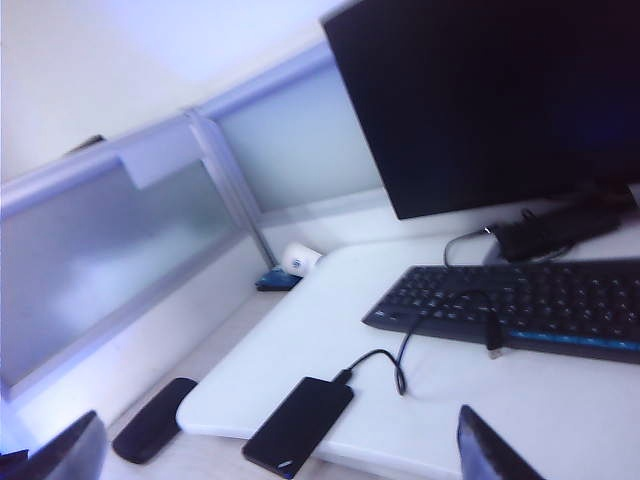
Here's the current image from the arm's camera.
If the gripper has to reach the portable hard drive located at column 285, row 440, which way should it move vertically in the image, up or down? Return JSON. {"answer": "down"}
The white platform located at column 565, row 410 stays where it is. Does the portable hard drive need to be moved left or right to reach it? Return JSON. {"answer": "right"}
